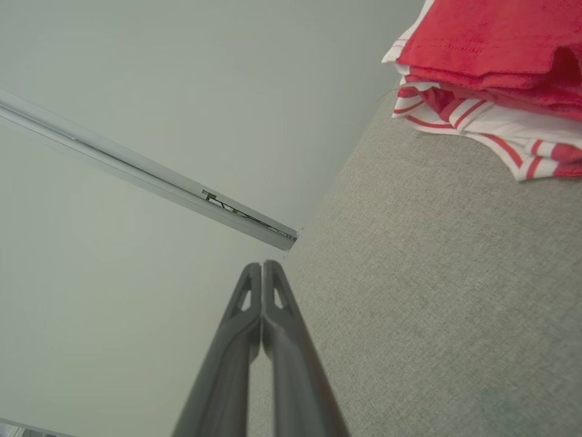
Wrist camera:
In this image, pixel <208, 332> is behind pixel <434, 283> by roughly 640 mm.
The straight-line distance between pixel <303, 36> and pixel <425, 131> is 463 mm.
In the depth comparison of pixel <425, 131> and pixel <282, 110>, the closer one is pixel <425, 131>.
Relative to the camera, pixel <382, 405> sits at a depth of 187 mm.
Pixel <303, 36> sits 640 mm from the camera.
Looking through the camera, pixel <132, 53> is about 586 mm away.
